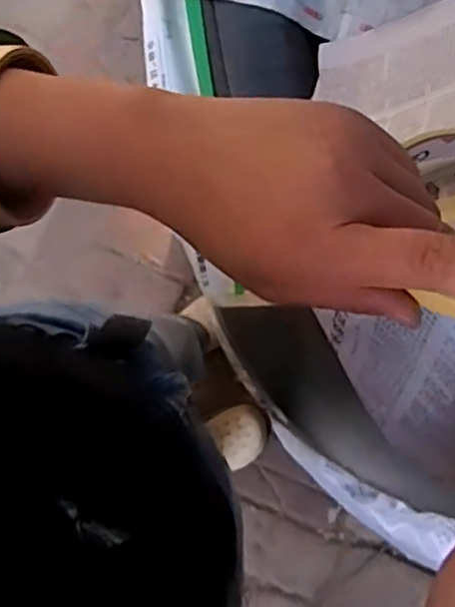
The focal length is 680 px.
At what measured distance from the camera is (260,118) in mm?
267

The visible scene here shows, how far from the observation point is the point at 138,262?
152.6cm

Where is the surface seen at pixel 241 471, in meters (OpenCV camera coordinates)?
(0.035, 0.313, 1.397)

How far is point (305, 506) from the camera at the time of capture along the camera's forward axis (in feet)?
4.61

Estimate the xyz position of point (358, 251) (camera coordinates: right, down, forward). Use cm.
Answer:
(4.5, -1.8, 22.9)

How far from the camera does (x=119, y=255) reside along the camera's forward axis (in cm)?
155.3

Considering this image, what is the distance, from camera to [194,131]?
0.27 m

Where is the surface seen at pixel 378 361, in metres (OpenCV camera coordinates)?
(0.081, 0.030, 0.368)

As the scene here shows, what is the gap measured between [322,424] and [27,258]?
111.5 centimetres

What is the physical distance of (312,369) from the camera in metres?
0.60

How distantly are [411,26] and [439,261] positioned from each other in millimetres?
298

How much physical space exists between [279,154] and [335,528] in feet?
4.11

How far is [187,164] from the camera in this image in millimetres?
270

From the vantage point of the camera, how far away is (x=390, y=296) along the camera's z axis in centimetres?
26.0

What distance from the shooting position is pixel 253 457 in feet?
4.58
